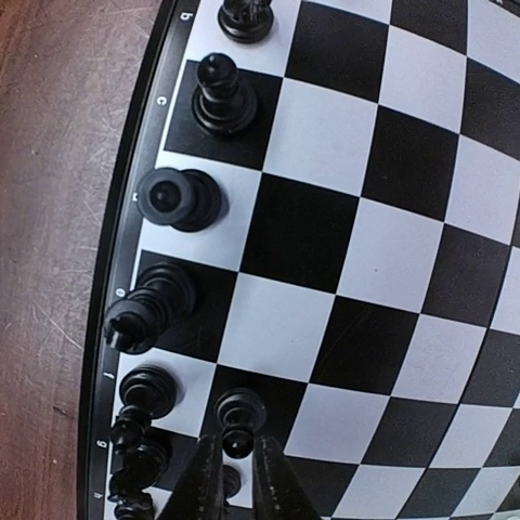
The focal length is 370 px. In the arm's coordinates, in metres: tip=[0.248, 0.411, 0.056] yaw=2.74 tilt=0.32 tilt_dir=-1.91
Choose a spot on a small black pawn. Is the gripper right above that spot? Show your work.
Small black pawn: pixel (242, 414)
Going straight down, the gripper lands at: (239, 408)
Error right in the image ≈ 0.002 m
Error up in the image ≈ 0.008 m
Image right, in the arm's axes = (cos(yaw), sin(yaw)) = (cos(2.74), sin(2.74)) = (-0.920, 0.391)
Image up, in the arm's axes = (-sin(yaw), cos(yaw)) = (-0.391, -0.920)
Move = error right * image right + error up * image up = 0.002 * (-0.920, 0.391) + 0.008 * (-0.391, -0.920) = (-0.005, -0.007) m
Target = tip + move = (0.248, 0.411) + (-0.005, -0.007) = (0.243, 0.404) m
Distance to move = sqrt((-0.005)^2 + (-0.007)^2) = 0.009 m
Lined up (within 0.02 m)? 0.009 < 0.02, so yes
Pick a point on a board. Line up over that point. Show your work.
Board: pixel (381, 271)
Going straight down, the gripper lands at: (239, 408)
Error right in the image ≈ 0.047 m
Error up in the image ≈ 0.047 m
Image right, in the arm's axes = (cos(yaw), sin(yaw)) = (cos(2.74), sin(2.74)) = (-0.920, 0.391)
Image up, in the arm's axes = (-sin(yaw), cos(yaw)) = (-0.391, -0.920)
Move = error right * image right + error up * image up = 0.047 * (-0.920, 0.391) + 0.047 * (-0.391, -0.920) = (-0.062, -0.025) m
Target = tip + move = (0.248, 0.411) + (-0.062, -0.025) = (0.186, 0.386) m
Distance to move = sqrt((-0.062)^2 + (-0.025)^2) = 0.067 m
Lined up before the move (within 0.02 m)? 0.067 >= 0.02, so no
